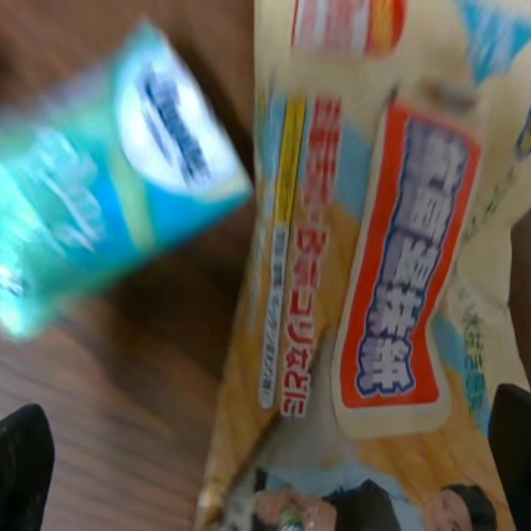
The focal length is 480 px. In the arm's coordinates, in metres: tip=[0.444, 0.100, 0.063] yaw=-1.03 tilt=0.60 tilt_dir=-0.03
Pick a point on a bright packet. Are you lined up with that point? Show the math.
Bright packet: pixel (421, 90)
Going straight down, the gripper lands at: (188, 382)
Error right in the image ≈ 0.054 m
Error up in the image ≈ 0.086 m
Image right, in the arm's axes = (cos(yaw), sin(yaw)) = (cos(-1.03), sin(-1.03)) = (0.515, -0.857)
Image up, in the arm's axes = (-sin(yaw), cos(yaw)) = (0.857, 0.515)
Move = error right × image right + error up × image up = 0.054 × (0.515, -0.857) + 0.086 × (0.857, 0.515) = (0.102, -0.002) m
New position = tip + move = (0.444, 0.100) + (0.102, -0.002) = (0.546, 0.098) m
Length of the move = √(0.102² + (-0.002)²) = 0.102 m
Lined up (within 0.02 m)? 0.102 ≥ 0.02, so no
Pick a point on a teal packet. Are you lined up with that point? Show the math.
Teal packet: pixel (67, 186)
Going straight down, the gripper lands at: (188, 382)
Error right in the image ≈ -0.038 m
Error up in the image ≈ 0.054 m
Image right, in the arm's axes = (cos(yaw), sin(yaw)) = (cos(-1.03), sin(-1.03)) = (0.515, -0.857)
Image up, in the arm's axes = (-sin(yaw), cos(yaw)) = (0.857, 0.515)
Move = error right × image right + error up × image up = -0.038 × (0.515, -0.857) + 0.054 × (0.857, 0.515) = (0.027, 0.060) m
New position = tip + move = (0.444, 0.100) + (0.027, 0.060) = (0.471, 0.160) m
Length of the move = √(0.027² + 0.060²) = 0.066 m
Lined up (within 0.02 m)? 0.066 ≥ 0.02, so no
